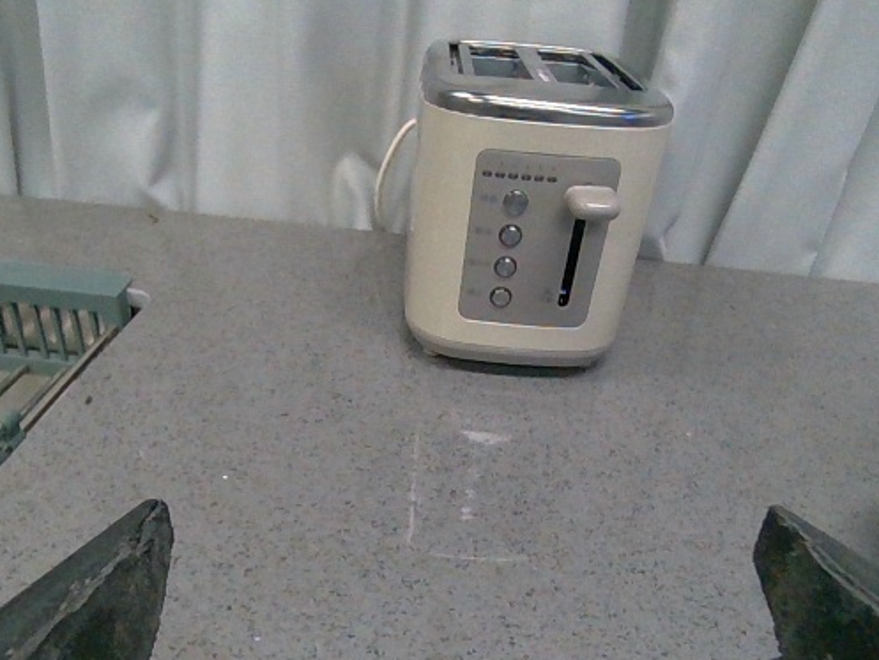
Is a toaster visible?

Yes.

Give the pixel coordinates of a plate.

Can't see any plate.

